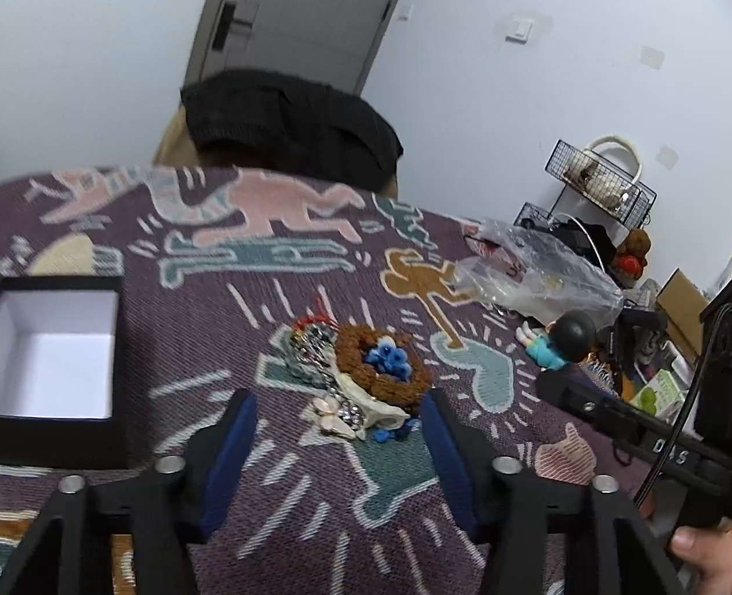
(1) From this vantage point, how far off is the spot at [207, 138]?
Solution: approx. 530 millimeters
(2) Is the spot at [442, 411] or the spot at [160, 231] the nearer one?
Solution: the spot at [442, 411]
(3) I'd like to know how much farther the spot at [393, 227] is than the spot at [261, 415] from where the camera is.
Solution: approx. 334 millimeters
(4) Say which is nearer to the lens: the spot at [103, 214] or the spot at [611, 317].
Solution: the spot at [103, 214]
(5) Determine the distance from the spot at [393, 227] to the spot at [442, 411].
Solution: approx. 484 millimeters
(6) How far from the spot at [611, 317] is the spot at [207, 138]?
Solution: approx. 707 millimeters
